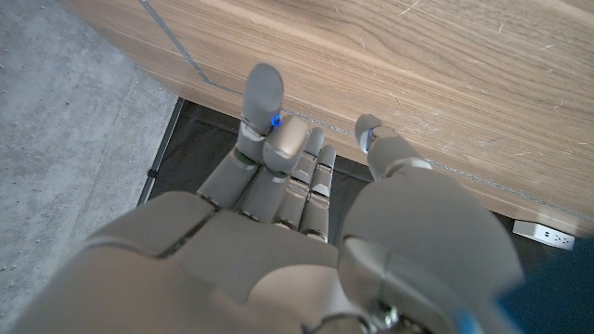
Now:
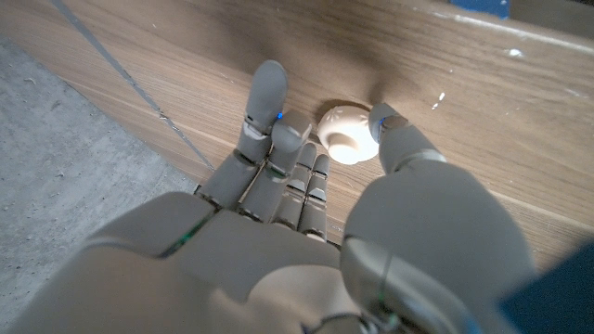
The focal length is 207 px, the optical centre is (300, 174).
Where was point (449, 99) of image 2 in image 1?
out of view
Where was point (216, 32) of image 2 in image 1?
out of view
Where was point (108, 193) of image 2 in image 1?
[71, 97]
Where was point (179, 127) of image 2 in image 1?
out of view
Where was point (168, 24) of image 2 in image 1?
out of view
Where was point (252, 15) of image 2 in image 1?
out of view
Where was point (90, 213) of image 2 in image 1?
[57, 121]
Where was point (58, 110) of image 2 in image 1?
out of view
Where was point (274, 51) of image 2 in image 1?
out of view
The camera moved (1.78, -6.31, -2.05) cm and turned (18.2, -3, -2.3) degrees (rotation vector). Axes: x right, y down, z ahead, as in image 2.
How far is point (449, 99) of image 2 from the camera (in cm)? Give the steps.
In image 1: out of view, so can't triangulate
Estimated depth ≈ 11.6 cm
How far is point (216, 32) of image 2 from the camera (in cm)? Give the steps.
In image 1: out of view, so can't triangulate
Estimated depth ≈ 13.8 cm
